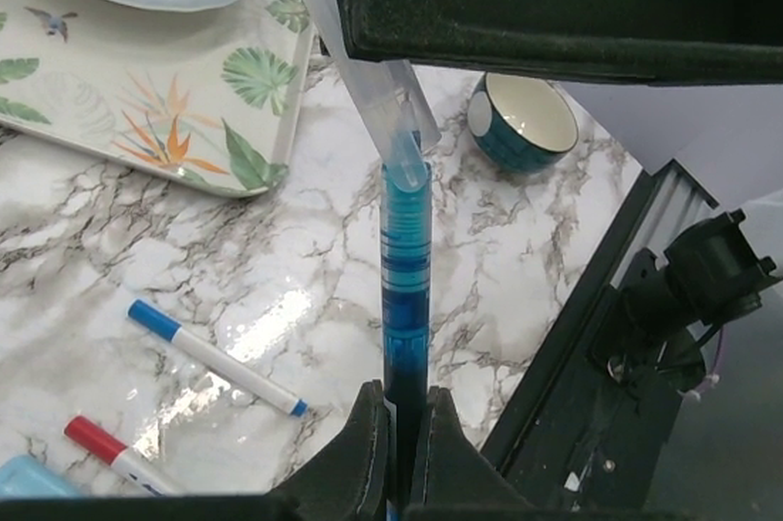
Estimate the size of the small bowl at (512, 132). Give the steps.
Actual size ~ 10.7 cm
Edge pixels: (478, 80), (558, 160)
Size in pixels = sqrt((558 - 478)**2 + (160 - 80)**2) = 113 px
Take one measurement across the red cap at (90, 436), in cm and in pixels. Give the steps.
Actual size ~ 2.9 cm
Edge pixels: (70, 422), (117, 455)
Size in pixels = sqrt((117 - 70)**2 + (455 - 422)**2) = 57 px
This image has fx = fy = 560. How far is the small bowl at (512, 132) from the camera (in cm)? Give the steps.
Depth = focal length * actual size / size in pixels = 560 * 10.7 / 113 = 53.0 cm
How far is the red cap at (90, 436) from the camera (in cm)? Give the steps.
Depth = focal length * actual size / size in pixels = 560 * 2.9 / 57 = 28.5 cm
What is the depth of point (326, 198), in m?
0.453
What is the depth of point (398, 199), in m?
0.102
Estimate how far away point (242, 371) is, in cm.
35.0
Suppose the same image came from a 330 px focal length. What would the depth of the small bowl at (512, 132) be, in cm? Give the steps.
Depth = focal length * actual size / size in pixels = 330 * 10.7 / 113 = 31.2 cm
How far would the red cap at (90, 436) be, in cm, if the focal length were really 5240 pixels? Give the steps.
Depth = focal length * actual size / size in pixels = 5240 * 2.9 / 57 = 266.6 cm
